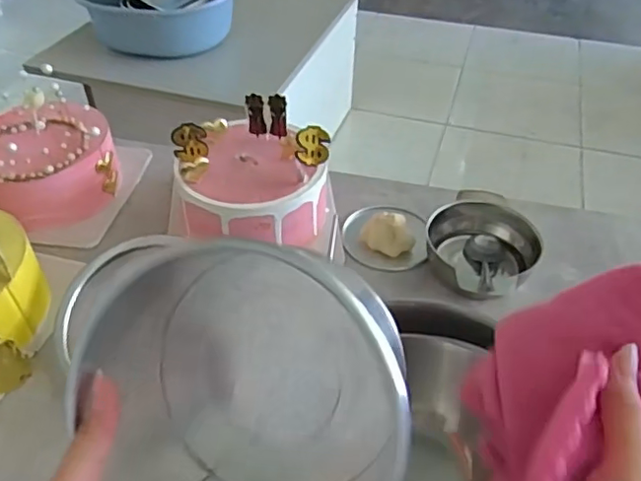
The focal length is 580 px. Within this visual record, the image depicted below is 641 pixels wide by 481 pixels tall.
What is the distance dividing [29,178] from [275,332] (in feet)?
1.553

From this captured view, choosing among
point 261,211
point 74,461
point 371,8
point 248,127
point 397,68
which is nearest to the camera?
point 74,461

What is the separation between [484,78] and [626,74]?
523mm

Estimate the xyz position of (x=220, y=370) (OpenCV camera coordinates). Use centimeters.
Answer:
(-5.7, 7.3, 32.7)

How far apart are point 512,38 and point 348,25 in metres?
1.021

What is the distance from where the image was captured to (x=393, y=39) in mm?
2295

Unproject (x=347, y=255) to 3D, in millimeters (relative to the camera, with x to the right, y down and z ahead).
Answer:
(32, 18, 681)

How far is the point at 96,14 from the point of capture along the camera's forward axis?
3.581 ft

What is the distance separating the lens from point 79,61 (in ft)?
3.836

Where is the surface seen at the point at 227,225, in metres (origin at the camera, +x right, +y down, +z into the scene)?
(-0.103, -0.017, 0.641)

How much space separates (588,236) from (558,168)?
86.6cm

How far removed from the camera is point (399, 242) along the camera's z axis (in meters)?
0.679

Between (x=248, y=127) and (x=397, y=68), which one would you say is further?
(x=397, y=68)

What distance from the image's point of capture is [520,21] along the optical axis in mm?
2398

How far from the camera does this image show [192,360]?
32.8cm

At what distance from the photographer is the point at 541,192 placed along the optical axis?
5.144 ft

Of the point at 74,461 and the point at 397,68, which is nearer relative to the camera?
the point at 74,461

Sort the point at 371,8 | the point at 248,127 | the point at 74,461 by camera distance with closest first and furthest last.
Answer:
the point at 74,461, the point at 248,127, the point at 371,8

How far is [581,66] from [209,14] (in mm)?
1600

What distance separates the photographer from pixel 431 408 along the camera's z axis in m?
0.454

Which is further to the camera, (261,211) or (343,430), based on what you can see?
(261,211)

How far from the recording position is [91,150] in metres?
0.698

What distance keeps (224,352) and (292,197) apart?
0.335 metres
